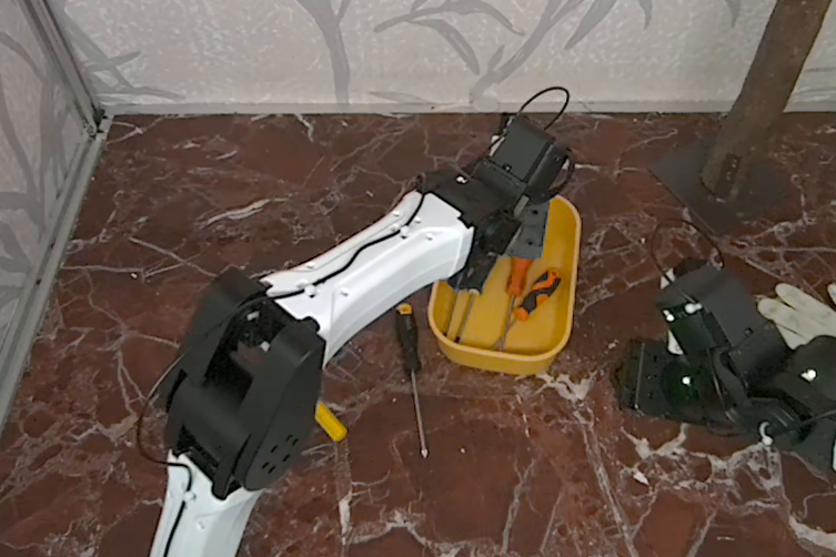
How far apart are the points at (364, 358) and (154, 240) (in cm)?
33.8
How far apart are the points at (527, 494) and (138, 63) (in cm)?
81.3
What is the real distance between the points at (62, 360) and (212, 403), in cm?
52.2
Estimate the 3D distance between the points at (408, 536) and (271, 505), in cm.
14.9
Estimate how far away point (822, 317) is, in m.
0.999
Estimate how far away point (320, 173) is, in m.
1.154
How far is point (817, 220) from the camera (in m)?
1.104
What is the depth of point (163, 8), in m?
1.126
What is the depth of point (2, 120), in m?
1.060
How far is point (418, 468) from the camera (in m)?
0.888
